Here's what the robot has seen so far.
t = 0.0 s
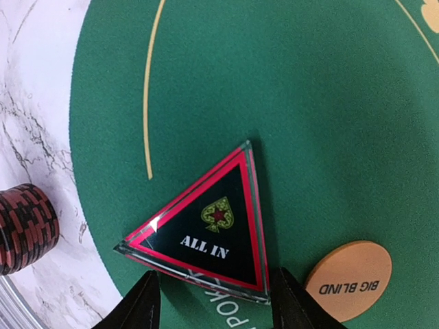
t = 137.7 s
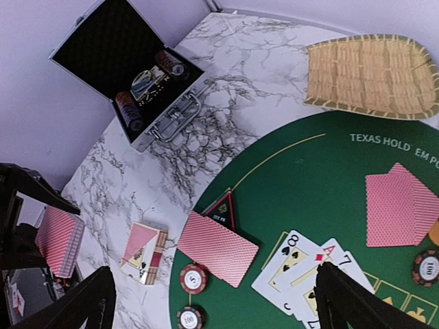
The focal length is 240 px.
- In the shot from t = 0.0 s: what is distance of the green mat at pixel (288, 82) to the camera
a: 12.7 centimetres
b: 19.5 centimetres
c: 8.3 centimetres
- c: 8.3 centimetres
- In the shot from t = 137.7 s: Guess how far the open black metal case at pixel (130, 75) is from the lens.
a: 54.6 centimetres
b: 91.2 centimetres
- a: 54.6 centimetres
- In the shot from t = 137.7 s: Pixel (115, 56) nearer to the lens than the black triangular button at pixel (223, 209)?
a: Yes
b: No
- b: No
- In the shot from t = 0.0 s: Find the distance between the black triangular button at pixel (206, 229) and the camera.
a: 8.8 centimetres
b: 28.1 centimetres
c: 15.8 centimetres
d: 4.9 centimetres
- a: 8.8 centimetres
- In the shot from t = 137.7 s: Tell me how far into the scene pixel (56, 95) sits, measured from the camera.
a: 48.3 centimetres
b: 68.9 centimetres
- a: 48.3 centimetres
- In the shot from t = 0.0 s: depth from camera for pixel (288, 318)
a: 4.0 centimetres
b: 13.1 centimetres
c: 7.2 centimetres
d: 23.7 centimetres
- c: 7.2 centimetres
